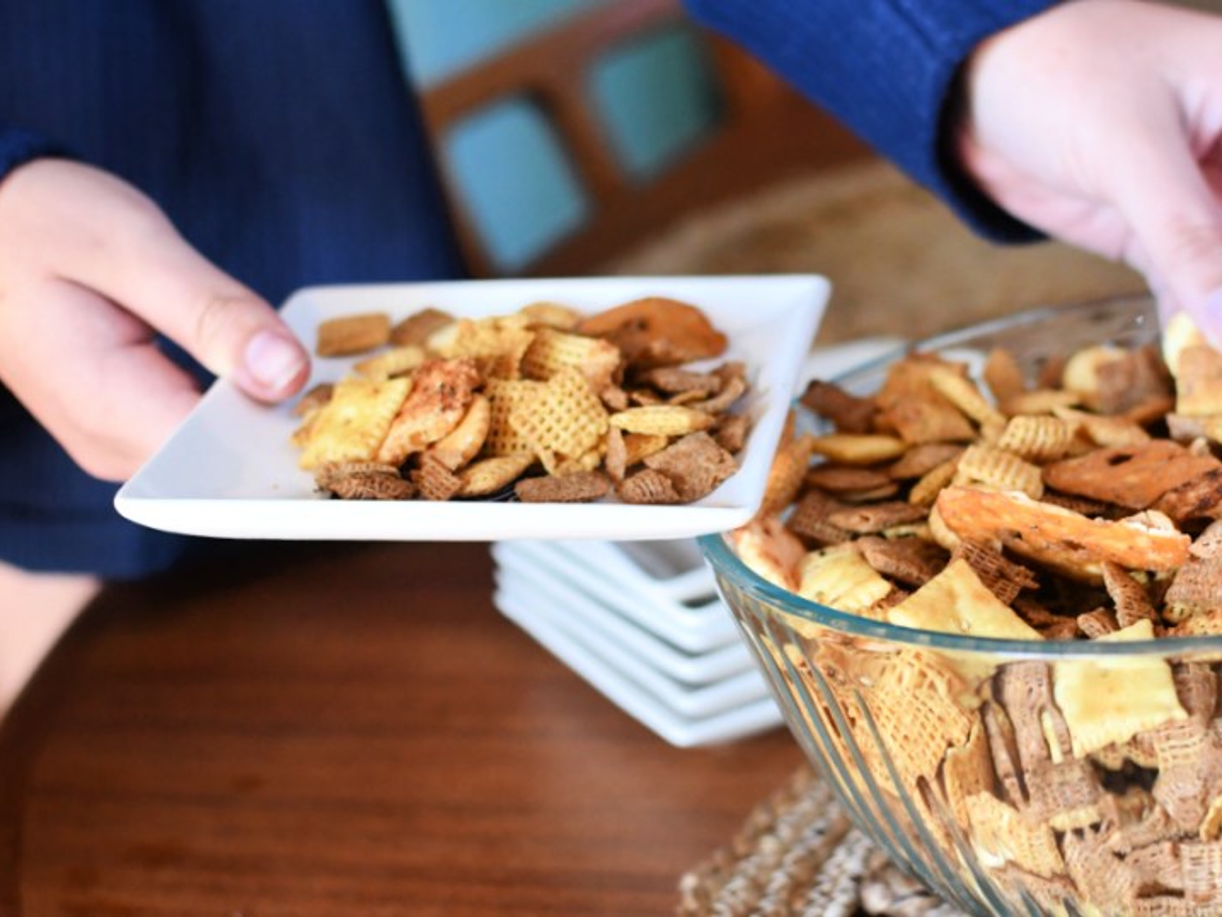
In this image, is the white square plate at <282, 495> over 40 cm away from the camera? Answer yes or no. yes
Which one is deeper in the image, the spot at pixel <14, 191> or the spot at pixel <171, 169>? the spot at pixel <171, 169>
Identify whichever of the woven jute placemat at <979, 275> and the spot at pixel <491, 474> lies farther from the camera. the woven jute placemat at <979, 275>
